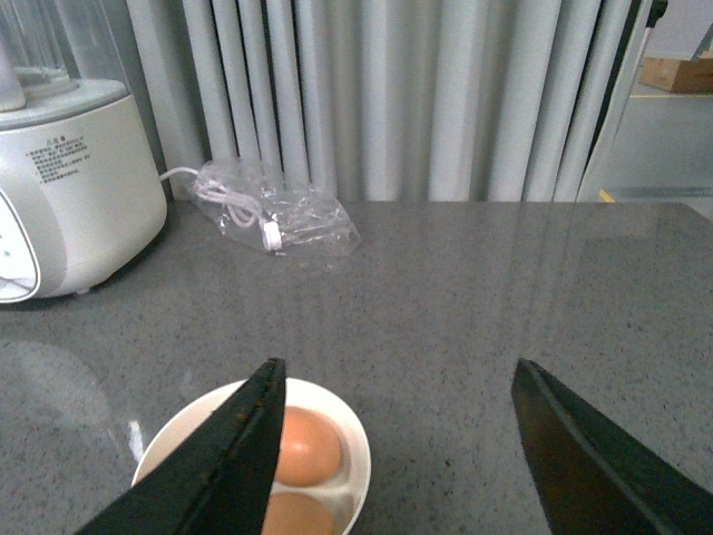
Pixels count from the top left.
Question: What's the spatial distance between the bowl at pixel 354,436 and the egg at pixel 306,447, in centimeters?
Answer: 2.6 cm

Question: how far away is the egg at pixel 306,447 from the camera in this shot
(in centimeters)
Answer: 23.8 cm

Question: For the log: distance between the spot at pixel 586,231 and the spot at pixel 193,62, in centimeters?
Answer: 52.6 cm

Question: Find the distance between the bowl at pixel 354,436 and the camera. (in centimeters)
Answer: 24.0 cm

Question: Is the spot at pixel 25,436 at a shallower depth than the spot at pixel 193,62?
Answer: Yes

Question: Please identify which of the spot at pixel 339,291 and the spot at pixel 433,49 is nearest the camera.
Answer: The spot at pixel 339,291

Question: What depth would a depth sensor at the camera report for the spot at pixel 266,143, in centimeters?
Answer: 57.2 cm

